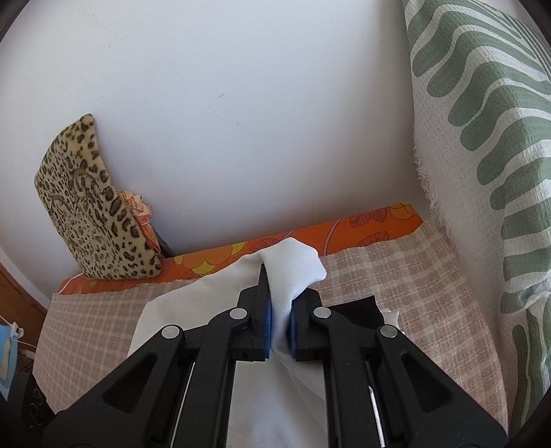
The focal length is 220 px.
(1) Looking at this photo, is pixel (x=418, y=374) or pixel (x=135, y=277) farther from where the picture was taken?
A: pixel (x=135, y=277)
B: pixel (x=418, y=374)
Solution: A
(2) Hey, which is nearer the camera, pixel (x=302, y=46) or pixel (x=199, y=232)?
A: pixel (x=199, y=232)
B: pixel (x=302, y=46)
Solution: B
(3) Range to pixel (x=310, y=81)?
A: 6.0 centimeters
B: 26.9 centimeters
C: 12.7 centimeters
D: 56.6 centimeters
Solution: B
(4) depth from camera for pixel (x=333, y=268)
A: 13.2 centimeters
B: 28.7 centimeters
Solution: B
